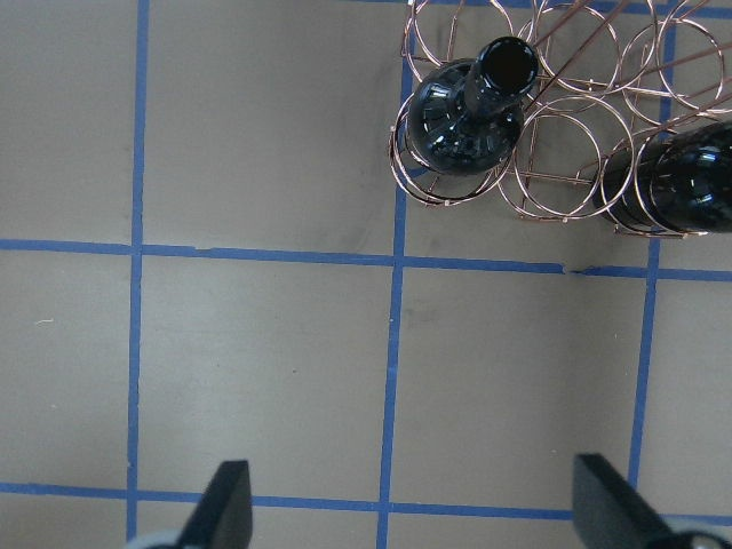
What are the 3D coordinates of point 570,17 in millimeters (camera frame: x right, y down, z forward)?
(178, -228, 475)

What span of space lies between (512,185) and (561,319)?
0.13 meters

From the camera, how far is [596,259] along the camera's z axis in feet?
1.61

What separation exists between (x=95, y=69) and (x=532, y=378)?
19.50 inches

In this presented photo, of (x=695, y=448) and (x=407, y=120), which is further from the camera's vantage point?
(x=695, y=448)

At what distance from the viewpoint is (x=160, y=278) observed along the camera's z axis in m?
0.49

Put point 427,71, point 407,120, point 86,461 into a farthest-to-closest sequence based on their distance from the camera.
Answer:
1. point 86,461
2. point 427,71
3. point 407,120

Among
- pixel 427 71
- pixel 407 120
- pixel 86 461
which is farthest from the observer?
pixel 86 461

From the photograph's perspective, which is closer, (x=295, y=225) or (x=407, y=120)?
(x=407, y=120)

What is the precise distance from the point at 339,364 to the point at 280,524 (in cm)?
16.9

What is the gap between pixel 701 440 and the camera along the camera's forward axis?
0.51m

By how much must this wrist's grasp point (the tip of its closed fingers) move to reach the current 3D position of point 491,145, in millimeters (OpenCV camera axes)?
(61, -136, 159)

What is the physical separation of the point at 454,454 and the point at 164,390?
11.20 inches

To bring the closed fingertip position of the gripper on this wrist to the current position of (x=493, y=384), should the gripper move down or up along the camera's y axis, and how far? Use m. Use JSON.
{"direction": "down", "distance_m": 0.048}

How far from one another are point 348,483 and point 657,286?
347 millimetres

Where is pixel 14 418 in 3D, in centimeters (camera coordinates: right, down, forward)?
(-34.5, 14.2, 50.6)

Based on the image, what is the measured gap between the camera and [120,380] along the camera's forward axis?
1.649ft

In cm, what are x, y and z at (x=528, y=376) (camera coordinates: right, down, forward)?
(14.8, 10.0, 50.1)

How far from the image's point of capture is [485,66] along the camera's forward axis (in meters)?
0.23

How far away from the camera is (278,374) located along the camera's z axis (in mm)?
502

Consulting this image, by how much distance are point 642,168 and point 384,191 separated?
0.21m

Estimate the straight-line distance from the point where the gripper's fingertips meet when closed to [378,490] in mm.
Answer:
383

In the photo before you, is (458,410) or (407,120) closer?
(407,120)

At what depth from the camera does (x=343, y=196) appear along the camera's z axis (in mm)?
488

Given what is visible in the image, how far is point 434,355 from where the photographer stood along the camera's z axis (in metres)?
0.50

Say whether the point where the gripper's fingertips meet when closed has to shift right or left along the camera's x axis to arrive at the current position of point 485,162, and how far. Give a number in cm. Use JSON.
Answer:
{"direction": "right", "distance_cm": 5.9}

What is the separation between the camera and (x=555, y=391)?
19.77 inches
